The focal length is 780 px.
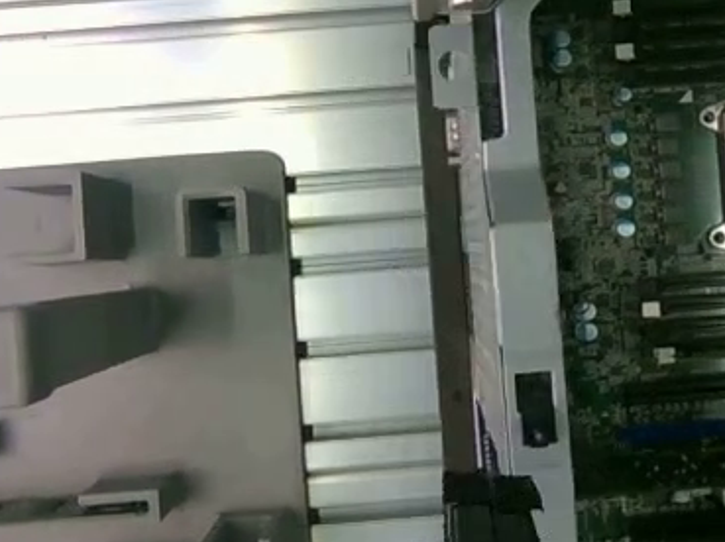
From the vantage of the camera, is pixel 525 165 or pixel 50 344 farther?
pixel 50 344

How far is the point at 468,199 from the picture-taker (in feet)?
0.91

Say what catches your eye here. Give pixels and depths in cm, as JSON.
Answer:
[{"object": "grey tray", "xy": [256, 378], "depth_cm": 37.7}]

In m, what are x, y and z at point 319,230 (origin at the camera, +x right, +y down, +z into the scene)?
(-0.020, -0.020, 0.377)

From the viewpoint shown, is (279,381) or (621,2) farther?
(279,381)

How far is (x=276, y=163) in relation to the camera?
1.225 ft

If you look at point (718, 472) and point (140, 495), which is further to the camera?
point (140, 495)

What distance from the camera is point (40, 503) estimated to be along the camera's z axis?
1.246 ft

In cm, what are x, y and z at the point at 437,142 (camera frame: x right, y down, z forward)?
(3.4, -5.9, 35.1)

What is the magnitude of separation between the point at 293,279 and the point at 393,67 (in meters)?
0.11

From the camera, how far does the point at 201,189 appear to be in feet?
1.11

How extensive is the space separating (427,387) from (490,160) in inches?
7.08

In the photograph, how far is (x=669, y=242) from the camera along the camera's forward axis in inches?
13.46

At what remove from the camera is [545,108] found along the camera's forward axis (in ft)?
1.15

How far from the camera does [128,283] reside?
14.87 inches

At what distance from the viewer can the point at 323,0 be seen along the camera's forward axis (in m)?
0.37

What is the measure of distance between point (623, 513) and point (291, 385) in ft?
0.54

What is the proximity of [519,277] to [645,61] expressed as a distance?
0.19m
